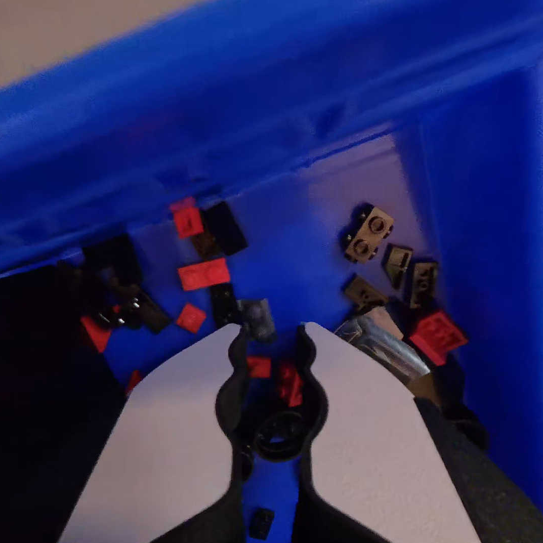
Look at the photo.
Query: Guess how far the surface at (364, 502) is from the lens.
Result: The surface at (364, 502) sits about 0.064 m away.
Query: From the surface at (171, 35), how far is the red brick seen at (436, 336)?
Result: Approximately 0.128 m.
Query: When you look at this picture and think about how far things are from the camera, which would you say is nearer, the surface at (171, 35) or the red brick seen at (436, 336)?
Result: The nearer one is the surface at (171, 35).
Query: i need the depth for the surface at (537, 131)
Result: 0.089 m.
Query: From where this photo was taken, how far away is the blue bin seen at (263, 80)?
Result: 0.044 m.
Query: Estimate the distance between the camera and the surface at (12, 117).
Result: I'd estimate 0.038 m.
